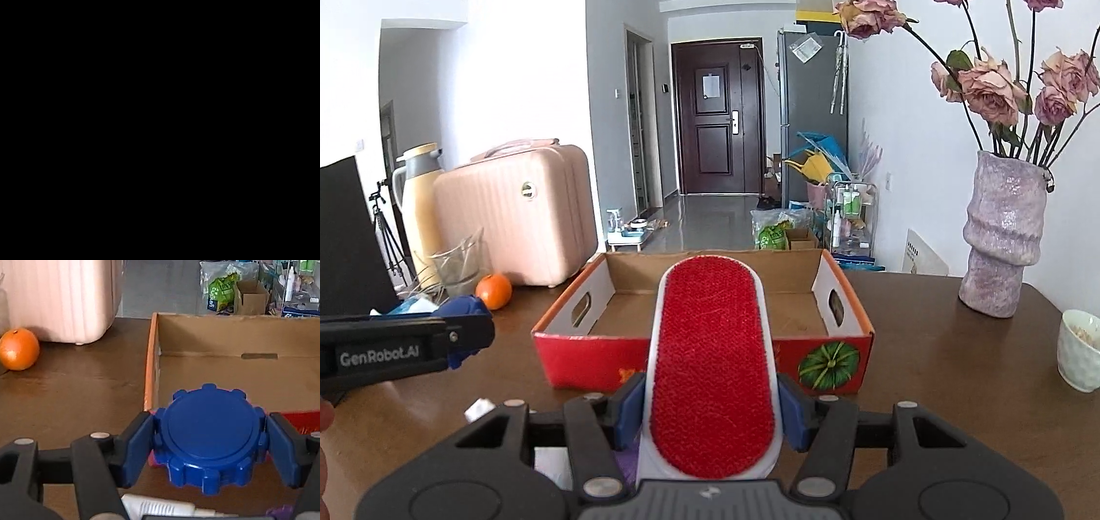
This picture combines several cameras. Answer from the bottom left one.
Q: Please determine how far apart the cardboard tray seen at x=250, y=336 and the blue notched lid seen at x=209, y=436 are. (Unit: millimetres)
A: around 399 mm
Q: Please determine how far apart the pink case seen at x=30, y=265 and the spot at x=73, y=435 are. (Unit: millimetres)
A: around 257 mm
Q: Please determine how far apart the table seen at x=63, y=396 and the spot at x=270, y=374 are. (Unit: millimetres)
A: around 289 mm
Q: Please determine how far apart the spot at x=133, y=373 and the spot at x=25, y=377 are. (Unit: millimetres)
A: around 157 mm
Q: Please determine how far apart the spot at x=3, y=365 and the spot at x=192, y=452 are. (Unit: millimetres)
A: around 423 mm
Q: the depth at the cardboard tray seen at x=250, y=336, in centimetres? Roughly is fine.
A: around 51 cm
